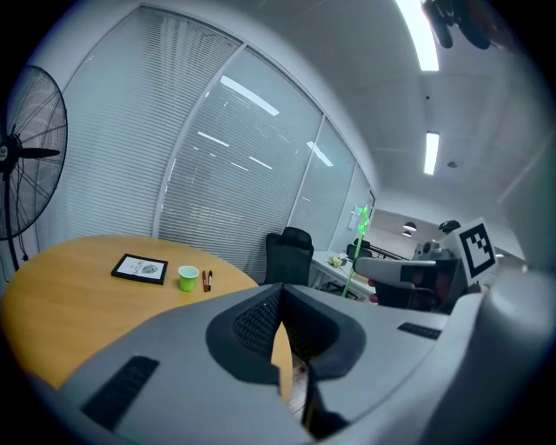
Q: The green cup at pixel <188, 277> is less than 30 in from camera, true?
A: Yep.
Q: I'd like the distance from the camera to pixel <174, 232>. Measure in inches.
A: 29.7 in.
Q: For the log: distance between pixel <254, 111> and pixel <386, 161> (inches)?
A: 142.4 in.
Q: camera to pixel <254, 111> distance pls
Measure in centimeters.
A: 84.0 cm.
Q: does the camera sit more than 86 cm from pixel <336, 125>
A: Yep.
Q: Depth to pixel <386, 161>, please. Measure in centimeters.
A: 271.4 cm.
